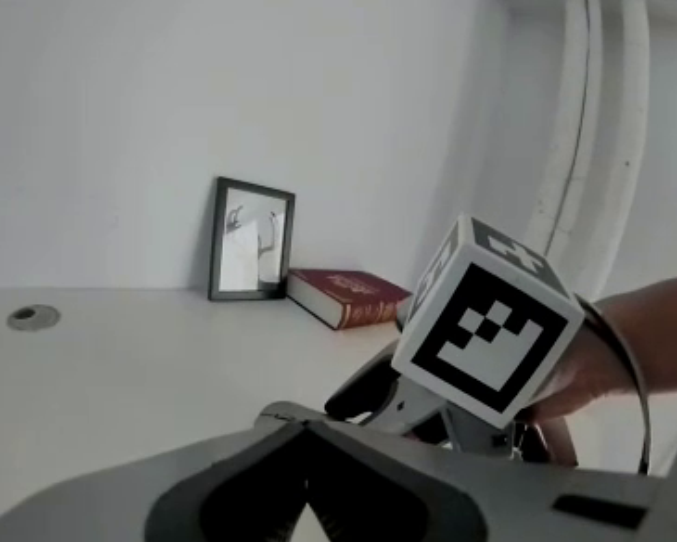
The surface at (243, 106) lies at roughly 15.6 inches from the camera.
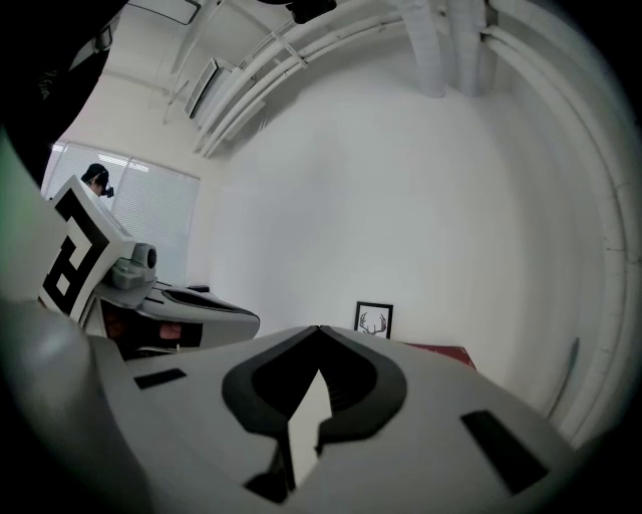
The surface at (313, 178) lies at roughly 33.7 inches from the camera.
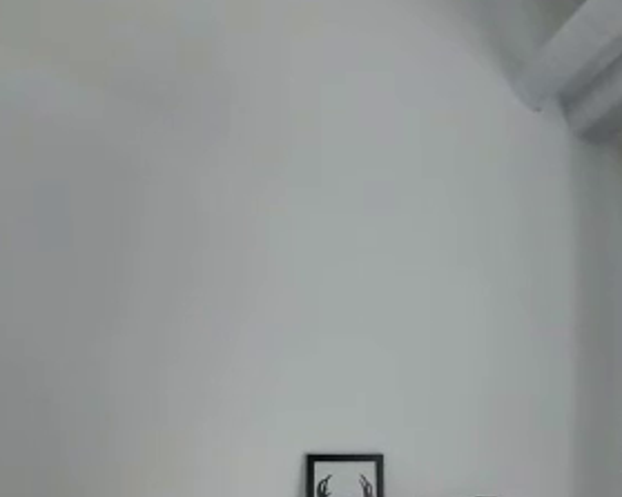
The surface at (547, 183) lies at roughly 31.9 inches from the camera.
